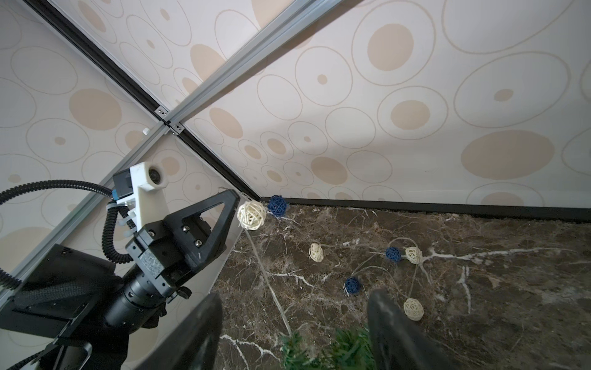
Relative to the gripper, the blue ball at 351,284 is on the right.
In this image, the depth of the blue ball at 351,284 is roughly 44.2 cm.
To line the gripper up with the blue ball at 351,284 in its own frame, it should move 12.0 cm right and 28.8 cm down.
